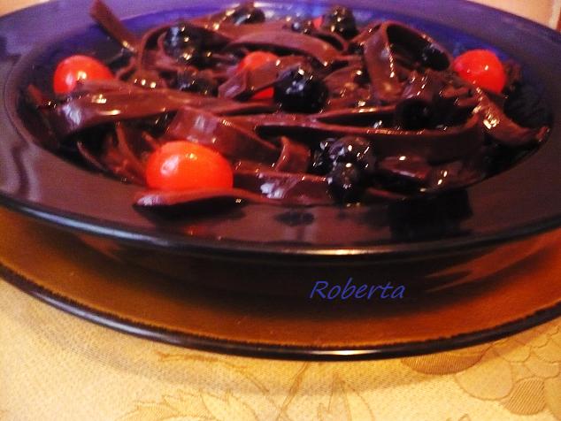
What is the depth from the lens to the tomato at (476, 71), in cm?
23.2
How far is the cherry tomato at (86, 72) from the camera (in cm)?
21.3
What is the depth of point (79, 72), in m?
0.203
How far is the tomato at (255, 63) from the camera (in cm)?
21.7
